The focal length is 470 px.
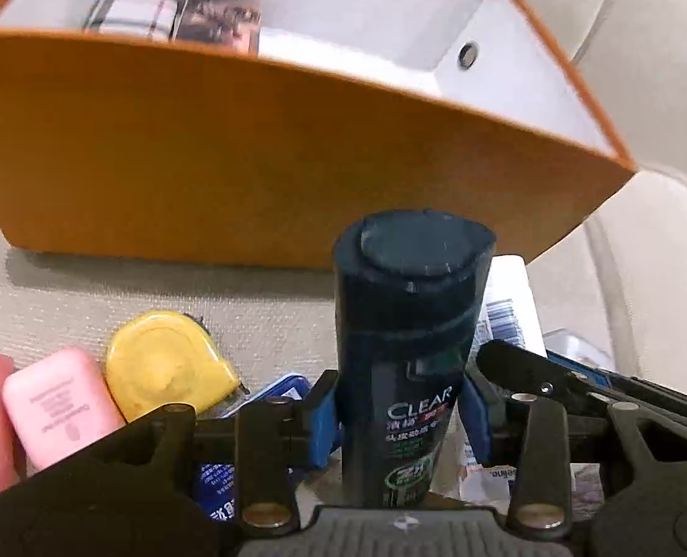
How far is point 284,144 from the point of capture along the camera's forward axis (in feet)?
0.493

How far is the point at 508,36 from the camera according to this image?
284mm

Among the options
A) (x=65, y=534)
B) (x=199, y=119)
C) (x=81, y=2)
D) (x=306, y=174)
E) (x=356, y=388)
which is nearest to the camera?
(x=65, y=534)

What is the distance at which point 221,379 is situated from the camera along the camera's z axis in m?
0.189

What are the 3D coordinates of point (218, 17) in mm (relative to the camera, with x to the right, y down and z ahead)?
(-89, -173, 269)

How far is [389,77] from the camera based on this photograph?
1.127ft

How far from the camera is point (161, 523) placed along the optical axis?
0.186 feet

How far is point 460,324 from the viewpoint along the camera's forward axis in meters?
0.100

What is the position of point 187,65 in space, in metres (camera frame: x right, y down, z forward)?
(-0.045, -0.058, 0.113)

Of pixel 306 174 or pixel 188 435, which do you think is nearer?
pixel 188 435

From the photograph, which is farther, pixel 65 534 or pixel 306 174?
pixel 306 174

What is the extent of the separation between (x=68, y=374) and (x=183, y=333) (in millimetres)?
56

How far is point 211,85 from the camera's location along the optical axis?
0.121 metres

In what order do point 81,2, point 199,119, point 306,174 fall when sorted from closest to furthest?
point 199,119 < point 306,174 < point 81,2

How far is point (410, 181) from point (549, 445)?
0.125m

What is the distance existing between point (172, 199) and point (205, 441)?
4.14 inches

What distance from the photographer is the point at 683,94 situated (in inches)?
16.27

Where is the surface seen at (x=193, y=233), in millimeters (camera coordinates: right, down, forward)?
(-64, -19, 189)

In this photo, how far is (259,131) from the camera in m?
0.143

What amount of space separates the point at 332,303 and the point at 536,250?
123 mm

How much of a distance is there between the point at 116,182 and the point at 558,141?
169 mm

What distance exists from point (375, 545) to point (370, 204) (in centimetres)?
15.0

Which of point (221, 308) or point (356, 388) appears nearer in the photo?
point (356, 388)
